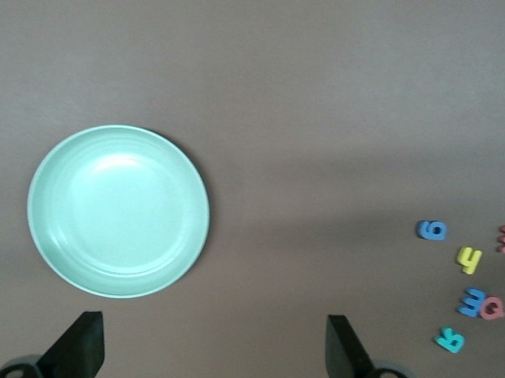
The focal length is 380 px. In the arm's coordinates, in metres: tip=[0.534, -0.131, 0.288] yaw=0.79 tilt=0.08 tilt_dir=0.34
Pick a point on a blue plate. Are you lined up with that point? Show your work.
Blue plate: pixel (118, 201)
Spot straight below the gripper: (212, 211)
Offset right in the image ≈ -0.111 m
Offset up in the image ≈ 0.017 m
Image right, in the arm's axes = (cos(yaw), sin(yaw)) = (cos(0.79), sin(0.79)) = (0.704, 0.710)
Image up, in the arm's axes = (-sin(yaw), cos(yaw)) = (-0.710, 0.704)
Move = offset right · image right + offset up · image up = -0.111 · (0.704, 0.710) + 0.017 · (-0.710, 0.704) = (-0.090, -0.067) m
Goal = tip + move = (0.534, -0.131) + (-0.090, -0.067) = (0.444, -0.198) m
Length of the move = √((-0.090)² + (-0.067)²) = 0.112 m
Lined up (within 0.02 m)? 0.112 ≥ 0.02, so no
